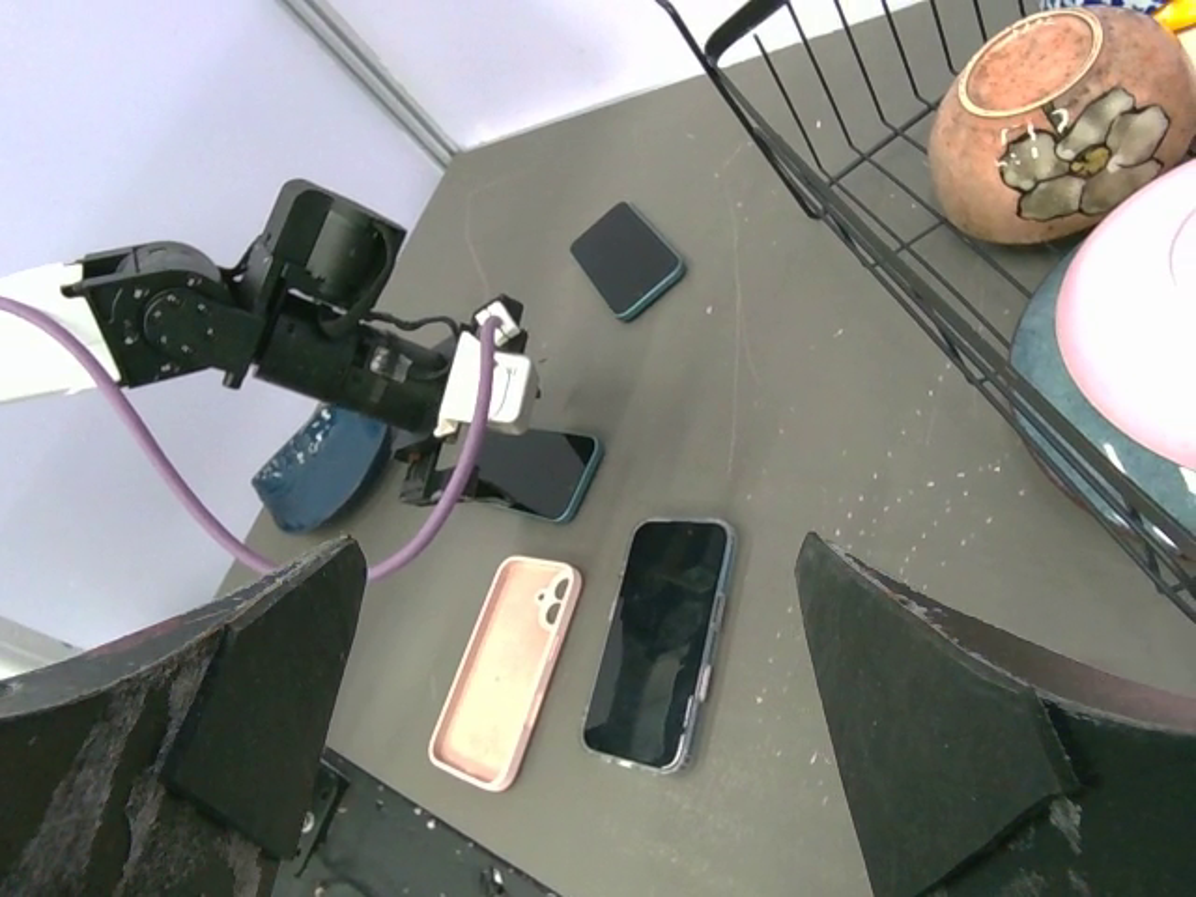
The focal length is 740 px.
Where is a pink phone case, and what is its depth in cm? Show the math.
Location: (499, 683)
Edge pixels: (465, 780), (544, 560)
Size in the image = sqrt((544 - 465)**2 + (780 - 560)**2) = 234 px
True size ~ 15.4 cm
Distance = focal length * true size / size in the image = 740 * 15.4 / 234 = 48.7 cm
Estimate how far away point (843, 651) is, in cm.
12.3
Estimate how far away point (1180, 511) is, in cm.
28.5
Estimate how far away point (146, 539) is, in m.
0.790
